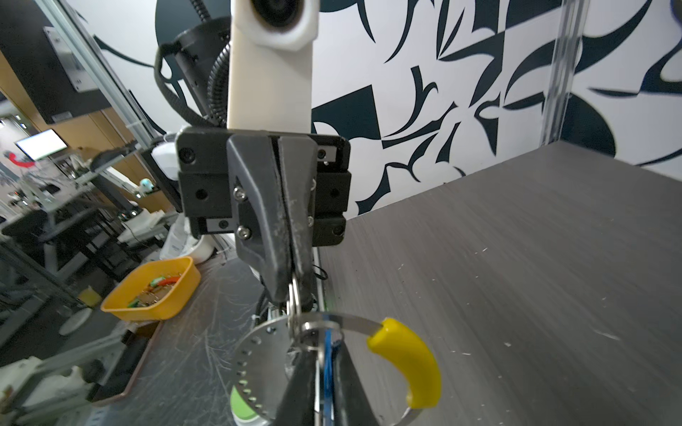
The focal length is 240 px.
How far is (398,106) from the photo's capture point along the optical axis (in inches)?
24.52

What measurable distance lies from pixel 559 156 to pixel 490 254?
37.6cm

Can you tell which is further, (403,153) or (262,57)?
(403,153)

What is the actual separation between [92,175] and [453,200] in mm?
929

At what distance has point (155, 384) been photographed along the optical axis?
1.572ft

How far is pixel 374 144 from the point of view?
0.67 meters

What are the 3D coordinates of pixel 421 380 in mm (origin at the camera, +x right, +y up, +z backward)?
(46, -74, -114)

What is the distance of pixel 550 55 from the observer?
0.60m

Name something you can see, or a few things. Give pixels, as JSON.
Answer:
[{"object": "keyring", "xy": [354, 321]}, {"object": "yellow tray", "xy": [151, 298]}]

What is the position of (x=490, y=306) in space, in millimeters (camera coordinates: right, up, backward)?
(270, -139, -390)

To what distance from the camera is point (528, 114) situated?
0.67 metres

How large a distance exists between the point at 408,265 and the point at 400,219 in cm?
15.1

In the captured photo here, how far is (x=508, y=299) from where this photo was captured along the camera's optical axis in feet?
1.27

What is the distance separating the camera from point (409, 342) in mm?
105

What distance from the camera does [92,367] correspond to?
554mm

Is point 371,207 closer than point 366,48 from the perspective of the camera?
No

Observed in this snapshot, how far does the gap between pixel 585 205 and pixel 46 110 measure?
1104 mm

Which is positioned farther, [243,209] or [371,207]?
[371,207]
